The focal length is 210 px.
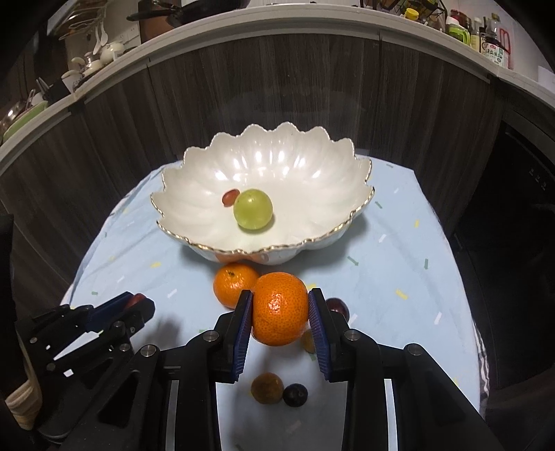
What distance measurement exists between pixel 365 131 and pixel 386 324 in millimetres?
486

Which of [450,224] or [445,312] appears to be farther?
[450,224]

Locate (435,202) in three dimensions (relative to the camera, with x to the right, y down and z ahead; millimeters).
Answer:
(540, -128, 595)

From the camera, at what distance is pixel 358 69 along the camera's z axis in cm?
35.4

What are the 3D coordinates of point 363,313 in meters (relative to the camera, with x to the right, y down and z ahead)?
(0.081, 0.072, 0.189)

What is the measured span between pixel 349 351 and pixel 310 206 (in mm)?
240

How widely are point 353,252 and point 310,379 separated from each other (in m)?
0.146

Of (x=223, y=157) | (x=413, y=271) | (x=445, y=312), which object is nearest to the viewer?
(x=445, y=312)

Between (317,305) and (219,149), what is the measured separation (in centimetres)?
33.1

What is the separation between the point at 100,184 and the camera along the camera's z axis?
2.028 ft

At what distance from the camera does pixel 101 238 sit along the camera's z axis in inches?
10.91

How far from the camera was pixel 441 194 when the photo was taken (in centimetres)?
56.5

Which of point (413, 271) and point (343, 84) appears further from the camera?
point (343, 84)

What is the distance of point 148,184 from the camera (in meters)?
0.378

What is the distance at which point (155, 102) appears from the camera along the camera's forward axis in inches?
17.55

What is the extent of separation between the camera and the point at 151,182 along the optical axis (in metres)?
0.379

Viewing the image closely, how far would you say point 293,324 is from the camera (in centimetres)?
10.6

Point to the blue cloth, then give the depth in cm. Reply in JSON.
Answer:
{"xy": [399, 278], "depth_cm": 20.7}
